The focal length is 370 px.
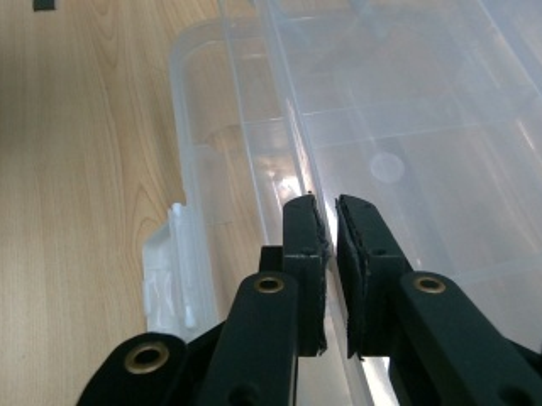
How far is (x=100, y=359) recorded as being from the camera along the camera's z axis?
24.2cm

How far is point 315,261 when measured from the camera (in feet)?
0.258

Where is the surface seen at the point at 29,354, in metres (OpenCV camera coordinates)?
(-0.153, 0.096, 0.242)

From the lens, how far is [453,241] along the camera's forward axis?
0.814ft

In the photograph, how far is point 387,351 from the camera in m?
0.078

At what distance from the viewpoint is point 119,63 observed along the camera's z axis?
36.5cm

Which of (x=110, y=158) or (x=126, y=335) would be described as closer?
(x=126, y=335)

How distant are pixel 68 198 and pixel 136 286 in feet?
0.307

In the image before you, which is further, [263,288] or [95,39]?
[95,39]

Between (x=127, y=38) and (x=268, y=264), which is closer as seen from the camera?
(x=268, y=264)

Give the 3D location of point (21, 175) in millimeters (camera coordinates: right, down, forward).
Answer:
(-198, -22, 304)

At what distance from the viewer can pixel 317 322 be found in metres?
0.080

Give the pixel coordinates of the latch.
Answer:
[168, 269]

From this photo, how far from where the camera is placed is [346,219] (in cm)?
9.5

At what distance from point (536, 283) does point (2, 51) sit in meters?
0.496

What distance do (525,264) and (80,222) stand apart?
323 mm

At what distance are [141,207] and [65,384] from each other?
127 millimetres

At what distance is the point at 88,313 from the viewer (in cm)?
25.5
